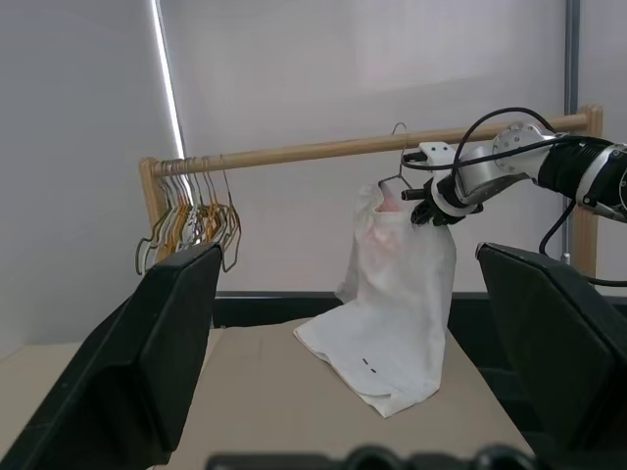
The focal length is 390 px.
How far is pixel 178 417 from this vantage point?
73 millimetres

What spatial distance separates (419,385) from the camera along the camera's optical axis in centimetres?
51.3

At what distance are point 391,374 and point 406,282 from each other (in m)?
0.16

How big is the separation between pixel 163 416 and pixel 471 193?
1.543 ft

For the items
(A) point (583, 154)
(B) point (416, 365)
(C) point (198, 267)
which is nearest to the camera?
(C) point (198, 267)

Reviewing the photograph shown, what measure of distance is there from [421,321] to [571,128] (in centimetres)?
38.2

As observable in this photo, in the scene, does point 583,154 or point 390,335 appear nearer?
point 583,154

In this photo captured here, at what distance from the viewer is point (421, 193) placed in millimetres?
557

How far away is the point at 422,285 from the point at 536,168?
0.27 meters

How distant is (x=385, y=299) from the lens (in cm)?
67.0

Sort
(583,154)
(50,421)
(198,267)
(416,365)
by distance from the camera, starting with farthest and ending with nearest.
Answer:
(416,365) > (583,154) > (198,267) > (50,421)

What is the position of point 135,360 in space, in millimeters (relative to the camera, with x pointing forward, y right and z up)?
(60, -28, -20)

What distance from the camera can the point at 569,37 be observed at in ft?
3.01

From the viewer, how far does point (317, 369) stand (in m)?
0.59

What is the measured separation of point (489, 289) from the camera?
0.10 metres

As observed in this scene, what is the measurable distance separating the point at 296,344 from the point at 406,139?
40.3 cm

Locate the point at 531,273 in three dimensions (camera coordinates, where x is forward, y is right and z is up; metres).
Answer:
(0.081, 0.046, -0.008)

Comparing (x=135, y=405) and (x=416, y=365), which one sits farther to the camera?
(x=416, y=365)

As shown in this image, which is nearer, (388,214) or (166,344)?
(166,344)

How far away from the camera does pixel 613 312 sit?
0.217 feet

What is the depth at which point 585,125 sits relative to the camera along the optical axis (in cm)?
58.8

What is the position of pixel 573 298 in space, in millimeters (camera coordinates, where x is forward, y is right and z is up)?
(70, 48, -12)
